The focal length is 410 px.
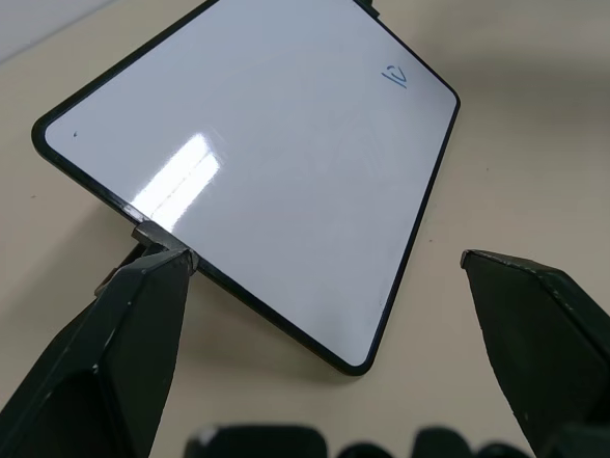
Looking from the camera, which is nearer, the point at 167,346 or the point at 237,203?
the point at 167,346

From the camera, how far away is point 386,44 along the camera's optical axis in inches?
13.50

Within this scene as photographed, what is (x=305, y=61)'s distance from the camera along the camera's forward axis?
0.921ft

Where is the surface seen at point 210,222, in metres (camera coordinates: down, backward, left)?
(-0.003, -0.201, 0.047)

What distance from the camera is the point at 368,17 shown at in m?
0.342

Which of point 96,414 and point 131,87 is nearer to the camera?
point 96,414

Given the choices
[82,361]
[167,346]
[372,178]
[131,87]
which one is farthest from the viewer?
[372,178]

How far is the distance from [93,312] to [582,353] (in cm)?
7.7

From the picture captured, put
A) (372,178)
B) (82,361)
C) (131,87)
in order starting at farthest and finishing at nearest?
(372,178) > (131,87) > (82,361)

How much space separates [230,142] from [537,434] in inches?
7.47

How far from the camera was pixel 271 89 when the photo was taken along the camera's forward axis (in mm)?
252

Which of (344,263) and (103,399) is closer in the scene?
(103,399)

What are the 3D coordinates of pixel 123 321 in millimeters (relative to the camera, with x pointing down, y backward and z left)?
(15, -63, 29)

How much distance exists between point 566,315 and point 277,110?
21.1 centimetres

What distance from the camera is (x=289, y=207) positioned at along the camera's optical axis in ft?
0.773

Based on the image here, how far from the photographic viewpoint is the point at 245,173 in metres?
0.223

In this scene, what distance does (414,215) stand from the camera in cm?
28.6

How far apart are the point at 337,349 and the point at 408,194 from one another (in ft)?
0.415

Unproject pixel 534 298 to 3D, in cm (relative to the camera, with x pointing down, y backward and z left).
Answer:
(1.3, -7.5, -4.2)

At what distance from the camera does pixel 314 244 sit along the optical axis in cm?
23.7

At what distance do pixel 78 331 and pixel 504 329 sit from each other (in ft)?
0.260

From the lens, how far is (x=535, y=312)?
0.074 metres

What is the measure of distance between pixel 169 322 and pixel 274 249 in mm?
139
